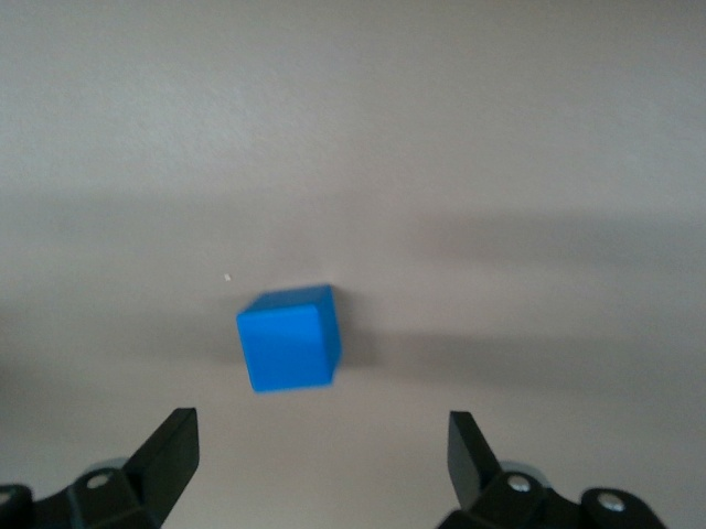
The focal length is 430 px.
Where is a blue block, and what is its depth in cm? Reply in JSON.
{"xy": [288, 327], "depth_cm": 24.1}
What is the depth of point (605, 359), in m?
0.277
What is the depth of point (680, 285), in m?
0.263
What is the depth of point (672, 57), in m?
0.237
